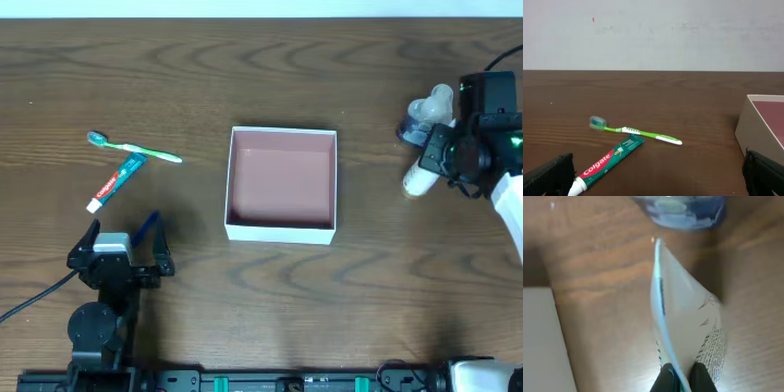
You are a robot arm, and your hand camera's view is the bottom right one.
Point (572, 202) closer than point (705, 203)? Yes or no?
no
How far does point (615, 274) lie from the point of view of this shot (cm)?
27.7 centimeters
Find the distance between point (569, 256) and the camera. [cm]
29.0 centimeters
what is distance of point (725, 221) to the camera
[cm]
24.8 centimeters
